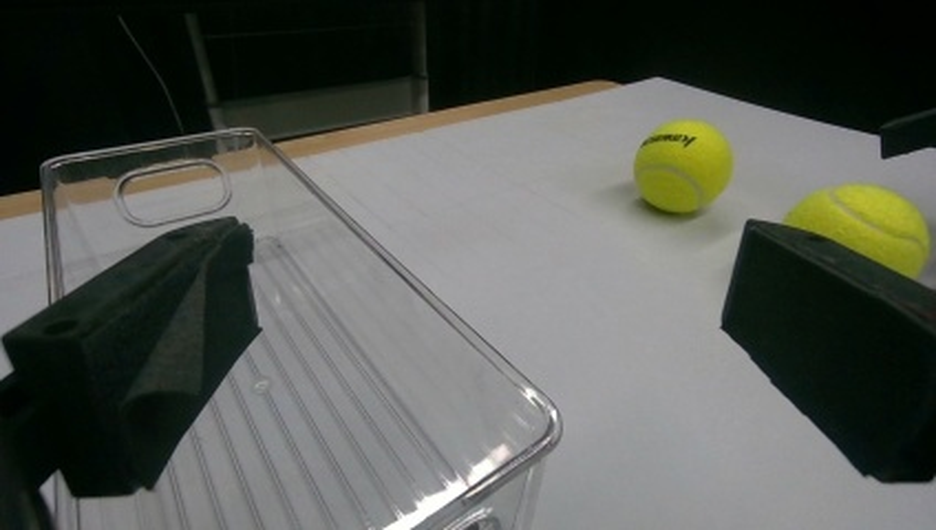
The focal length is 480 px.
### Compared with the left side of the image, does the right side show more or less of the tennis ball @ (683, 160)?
More.

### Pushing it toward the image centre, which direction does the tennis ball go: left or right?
Left.

